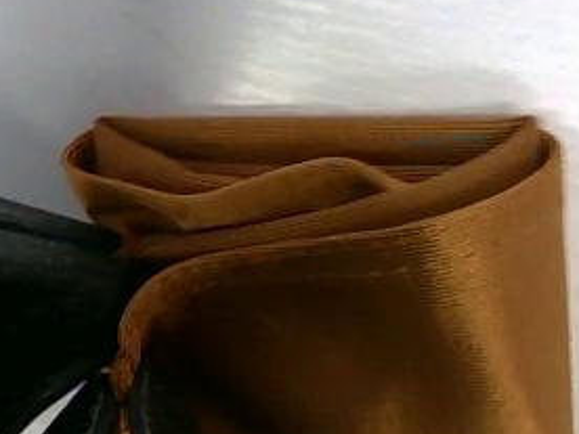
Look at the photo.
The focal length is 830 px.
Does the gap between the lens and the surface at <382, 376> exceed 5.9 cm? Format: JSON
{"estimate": true}
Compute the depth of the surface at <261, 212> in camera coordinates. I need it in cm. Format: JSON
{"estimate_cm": 12.6}
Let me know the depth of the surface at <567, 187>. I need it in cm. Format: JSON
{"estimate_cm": 12.7}
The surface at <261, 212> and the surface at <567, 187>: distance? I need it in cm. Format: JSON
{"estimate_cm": 4.4}
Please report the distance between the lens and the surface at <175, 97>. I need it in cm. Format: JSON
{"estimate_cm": 13.6}
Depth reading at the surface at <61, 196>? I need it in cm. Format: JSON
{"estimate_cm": 14.9}
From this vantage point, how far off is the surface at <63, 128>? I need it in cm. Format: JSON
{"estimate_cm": 14.3}
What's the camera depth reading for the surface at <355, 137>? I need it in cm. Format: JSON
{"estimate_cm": 12.9}
